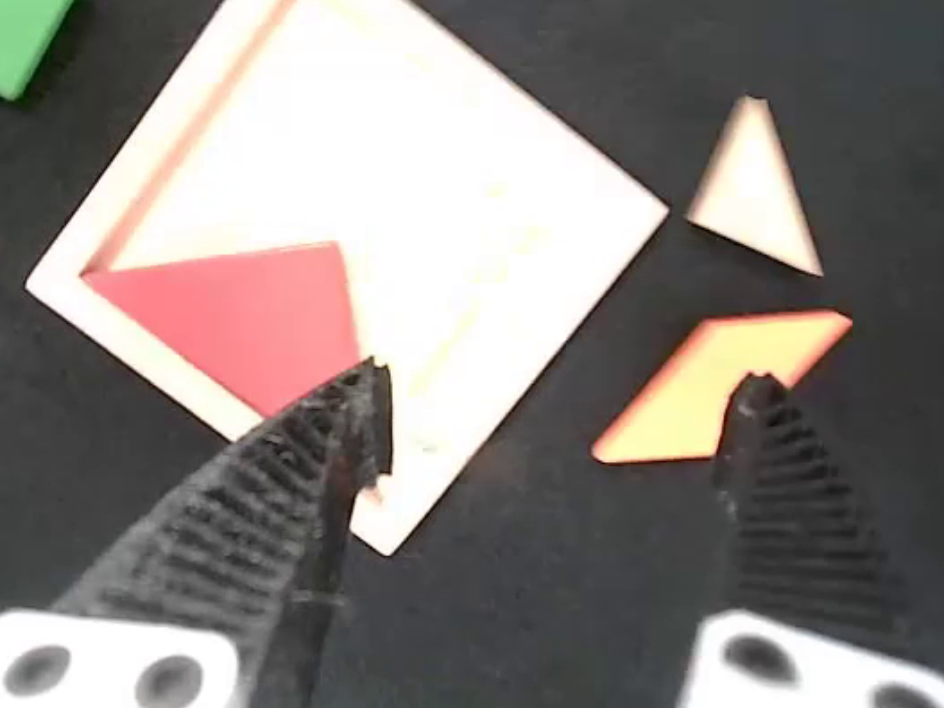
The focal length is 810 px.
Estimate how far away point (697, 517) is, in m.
0.236
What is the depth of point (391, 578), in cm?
23.7
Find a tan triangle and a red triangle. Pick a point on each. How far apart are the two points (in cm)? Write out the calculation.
Tan triangle: at (755, 189), depth ≈ 22.2 cm
Red triangle: at (237, 318), depth ≈ 22.1 cm
Gap in the image plane ≈ 14.5 cm
Depth gap = 22.2 − 22.1 = 0.1 cm
Distance = √(gap in the image plane² + depth gap²) = √(14.5² + 0.1²) = 14.5 cm
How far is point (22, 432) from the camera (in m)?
0.229
